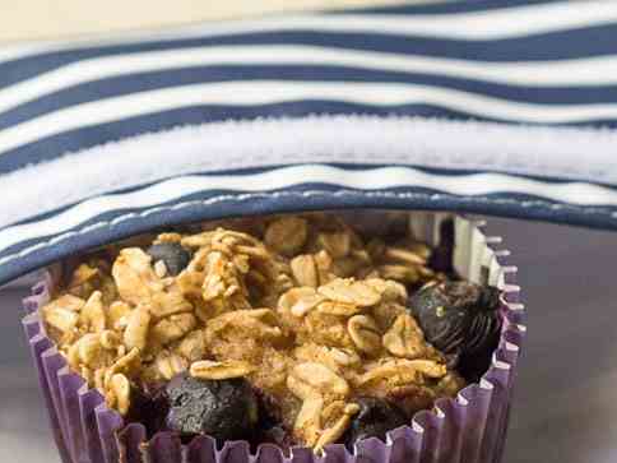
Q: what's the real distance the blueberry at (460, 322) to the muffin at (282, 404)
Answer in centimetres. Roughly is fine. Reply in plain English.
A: In the real scene, the blueberry at (460, 322) and the muffin at (282, 404) are separated by 3 cm, point to point.
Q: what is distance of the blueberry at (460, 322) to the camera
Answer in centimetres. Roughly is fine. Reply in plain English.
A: Relative to the camera, the blueberry at (460, 322) sits at a depth of 27 cm.
